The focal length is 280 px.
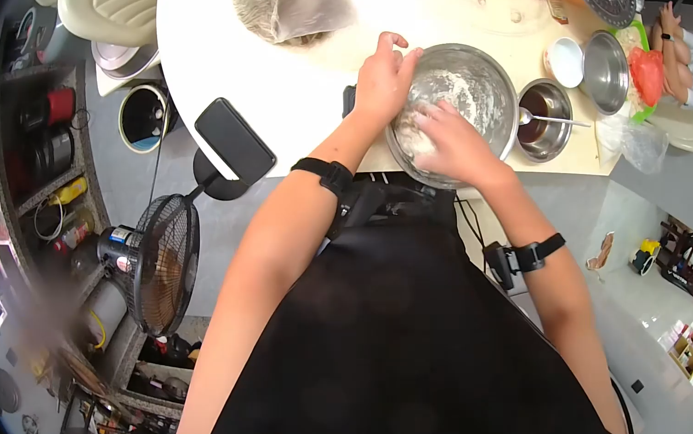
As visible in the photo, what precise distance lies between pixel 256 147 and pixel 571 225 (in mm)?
2064

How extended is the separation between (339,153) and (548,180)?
1.613 metres

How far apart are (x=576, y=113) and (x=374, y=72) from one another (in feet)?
1.769

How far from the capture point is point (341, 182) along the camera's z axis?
1.019 ft

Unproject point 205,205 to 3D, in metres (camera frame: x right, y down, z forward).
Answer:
(-0.757, -0.058, 1.373)

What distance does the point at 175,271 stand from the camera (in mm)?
553

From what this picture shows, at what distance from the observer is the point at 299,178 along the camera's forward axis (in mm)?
298

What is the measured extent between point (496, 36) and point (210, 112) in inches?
22.27

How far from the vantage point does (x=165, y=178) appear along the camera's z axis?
4.200 feet

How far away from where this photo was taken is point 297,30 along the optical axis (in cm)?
29.3

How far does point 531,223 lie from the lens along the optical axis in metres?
0.314

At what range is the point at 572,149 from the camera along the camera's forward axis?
21.18 inches

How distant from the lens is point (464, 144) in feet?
1.142

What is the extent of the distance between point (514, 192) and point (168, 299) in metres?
0.630

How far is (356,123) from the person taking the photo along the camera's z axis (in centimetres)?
33.6

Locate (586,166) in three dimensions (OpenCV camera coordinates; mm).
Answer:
(663, -142, 564)

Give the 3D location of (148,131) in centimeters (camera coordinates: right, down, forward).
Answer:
(-91.5, -37.5, 100.5)
